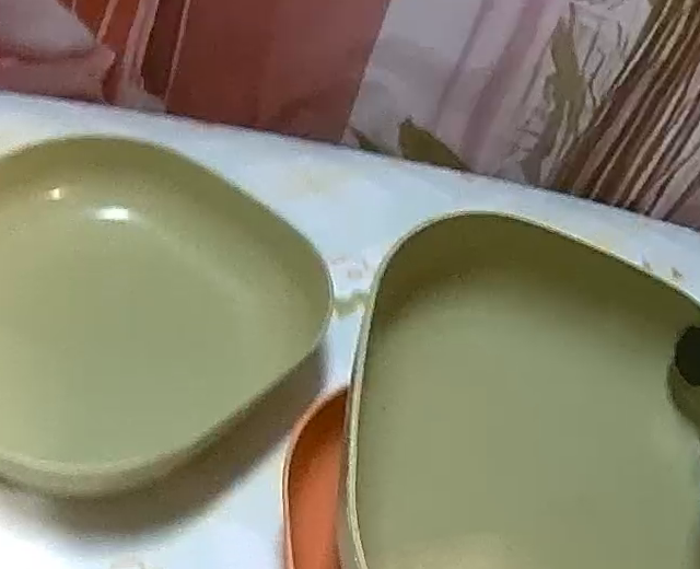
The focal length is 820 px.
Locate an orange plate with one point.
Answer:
(326, 522)

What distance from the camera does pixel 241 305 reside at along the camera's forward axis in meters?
0.295

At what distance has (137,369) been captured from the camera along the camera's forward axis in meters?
0.265

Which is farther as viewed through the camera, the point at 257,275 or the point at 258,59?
the point at 258,59

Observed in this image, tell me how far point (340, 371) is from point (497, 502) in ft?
0.344

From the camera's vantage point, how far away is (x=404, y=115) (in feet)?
1.630

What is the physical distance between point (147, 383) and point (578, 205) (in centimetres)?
28.8

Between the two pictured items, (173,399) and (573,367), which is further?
(173,399)

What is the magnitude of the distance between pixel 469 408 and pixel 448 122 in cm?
31.8

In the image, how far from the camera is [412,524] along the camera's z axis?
0.613 feet

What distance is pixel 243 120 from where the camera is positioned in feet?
1.642

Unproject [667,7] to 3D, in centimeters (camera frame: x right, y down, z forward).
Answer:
(17.9, -17.0, 43.8)

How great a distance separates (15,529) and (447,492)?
0.124 meters

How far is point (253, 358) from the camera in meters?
0.276

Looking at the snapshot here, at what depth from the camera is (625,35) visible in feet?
1.477

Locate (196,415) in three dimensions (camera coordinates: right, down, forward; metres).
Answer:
(-0.049, 0.041, 0.256)

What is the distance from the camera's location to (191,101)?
1.605ft

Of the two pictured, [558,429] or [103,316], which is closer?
[558,429]
